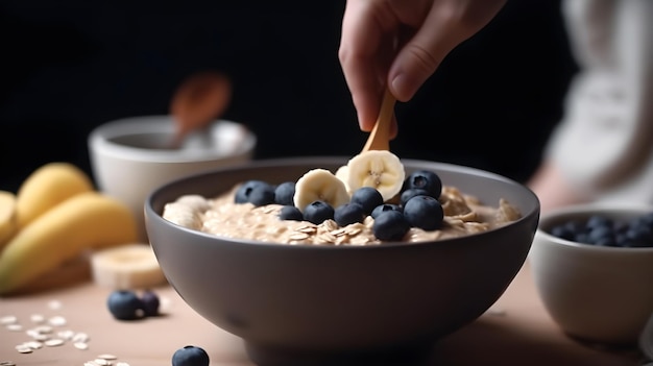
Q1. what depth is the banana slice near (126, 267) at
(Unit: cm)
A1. 65.6 centimeters

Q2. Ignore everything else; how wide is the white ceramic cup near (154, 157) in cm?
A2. 9.0 centimeters

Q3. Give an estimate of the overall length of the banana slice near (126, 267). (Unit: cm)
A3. 3.4 centimeters

